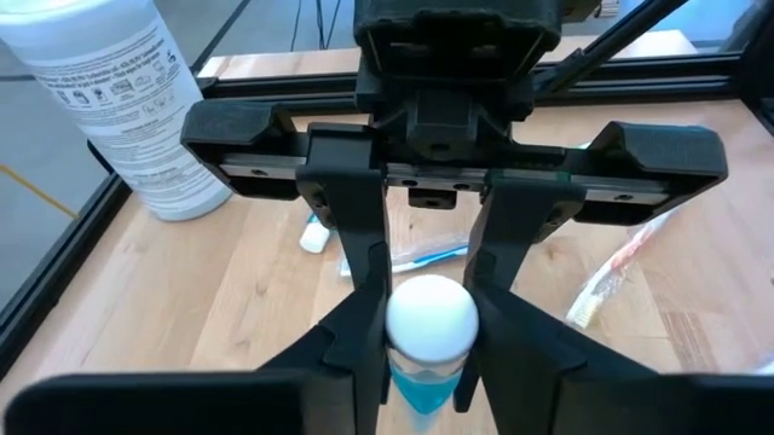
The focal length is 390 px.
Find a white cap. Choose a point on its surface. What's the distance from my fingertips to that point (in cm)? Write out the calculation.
Where the fingertips would meet: pixel (426, 289), depth: about 11.0 cm
White cap: pixel (431, 306), depth: about 9.3 cm
Forward = object depth - fingertip depth = 9.3 - 11.0 = -1.7 cm
Right of the fingertips: about 0.0 cm
Down from the fingertips: about 0.1 cm
Straight-line distance = sqrt(forward^2 + right^2 + down^2) = sqrt((-1.7)^2 + 0.0^2 + 0.1^2) = 1.7 cm
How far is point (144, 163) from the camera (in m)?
0.353
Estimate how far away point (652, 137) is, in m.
0.119
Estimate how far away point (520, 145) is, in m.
0.137
